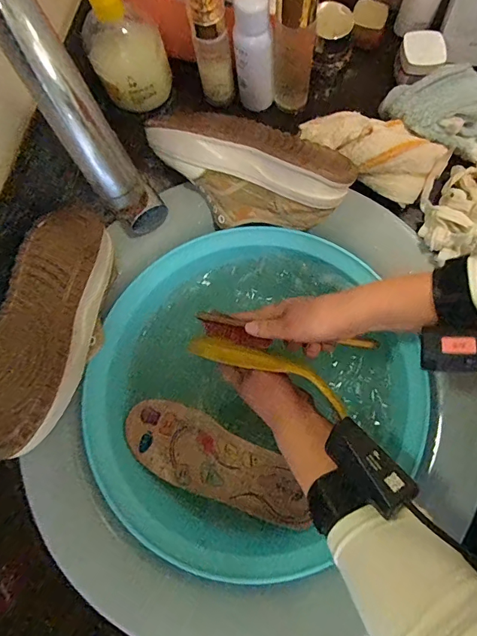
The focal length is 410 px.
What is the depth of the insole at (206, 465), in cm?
43.6
